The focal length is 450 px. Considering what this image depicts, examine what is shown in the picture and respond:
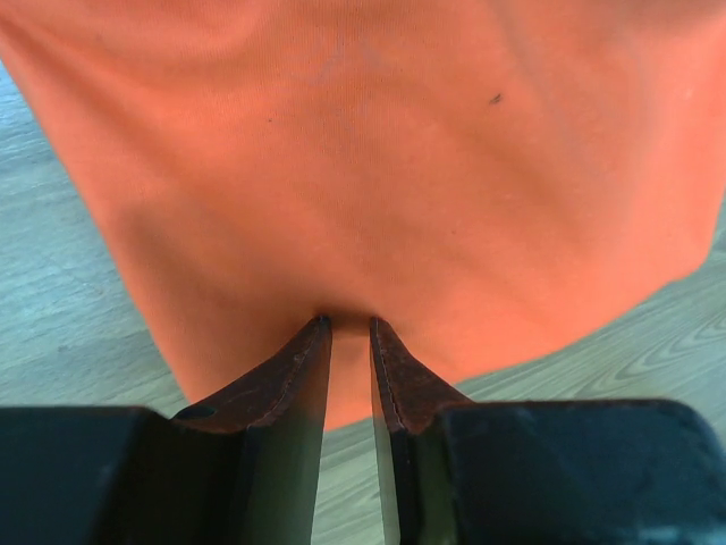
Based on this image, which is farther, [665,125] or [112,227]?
[665,125]

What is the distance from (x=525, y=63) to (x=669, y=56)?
6.2 cm

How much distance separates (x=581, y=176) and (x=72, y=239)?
16.6cm

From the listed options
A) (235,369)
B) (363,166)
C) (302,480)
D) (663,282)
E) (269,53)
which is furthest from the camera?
(663,282)

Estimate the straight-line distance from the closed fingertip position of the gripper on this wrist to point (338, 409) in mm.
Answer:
45

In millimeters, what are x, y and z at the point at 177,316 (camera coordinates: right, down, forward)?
(-58, 11, 135)

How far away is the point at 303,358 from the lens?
105 mm

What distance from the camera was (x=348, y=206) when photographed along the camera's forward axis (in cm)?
13.6

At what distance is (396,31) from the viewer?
116mm

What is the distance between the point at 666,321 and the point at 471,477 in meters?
0.28

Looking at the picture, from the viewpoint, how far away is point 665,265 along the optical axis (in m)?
0.20

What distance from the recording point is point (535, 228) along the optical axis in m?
0.17

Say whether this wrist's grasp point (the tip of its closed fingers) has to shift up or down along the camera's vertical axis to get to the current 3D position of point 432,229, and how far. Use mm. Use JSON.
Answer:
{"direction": "up", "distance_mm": 33}

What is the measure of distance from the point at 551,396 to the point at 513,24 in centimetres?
19.2

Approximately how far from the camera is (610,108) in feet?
0.50

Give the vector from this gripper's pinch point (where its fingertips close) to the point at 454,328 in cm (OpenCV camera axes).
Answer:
(4.1, 0.3, 2.5)

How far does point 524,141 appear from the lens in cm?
14.6

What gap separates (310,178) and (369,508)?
18.2 cm

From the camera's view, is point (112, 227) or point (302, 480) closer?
point (302, 480)

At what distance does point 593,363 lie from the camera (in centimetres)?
24.4

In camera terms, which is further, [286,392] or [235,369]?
[235,369]

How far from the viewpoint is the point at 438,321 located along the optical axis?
17.0 cm

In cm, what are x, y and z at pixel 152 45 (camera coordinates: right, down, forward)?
(-4.9, -5.4, 10.1)

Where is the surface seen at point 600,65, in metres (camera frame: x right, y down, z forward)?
(0.076, -0.069, 0.143)

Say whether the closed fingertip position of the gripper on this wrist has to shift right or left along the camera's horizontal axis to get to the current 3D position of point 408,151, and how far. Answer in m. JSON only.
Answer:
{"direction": "right", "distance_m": 0.019}

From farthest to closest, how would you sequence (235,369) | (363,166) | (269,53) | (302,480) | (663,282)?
(663,282) → (235,369) → (363,166) → (269,53) → (302,480)

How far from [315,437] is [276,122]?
0.08 m
